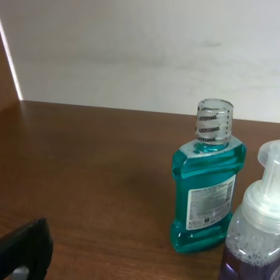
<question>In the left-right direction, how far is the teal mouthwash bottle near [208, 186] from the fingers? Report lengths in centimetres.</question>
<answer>Should be 3.1 cm to the right.</answer>
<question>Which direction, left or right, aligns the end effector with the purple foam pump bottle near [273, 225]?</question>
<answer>I'm going with right.</answer>
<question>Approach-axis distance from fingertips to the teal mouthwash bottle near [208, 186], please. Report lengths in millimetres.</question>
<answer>I'd say 127 mm.</answer>
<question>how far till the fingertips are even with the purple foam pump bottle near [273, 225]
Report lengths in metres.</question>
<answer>Approximately 0.058 m.</answer>
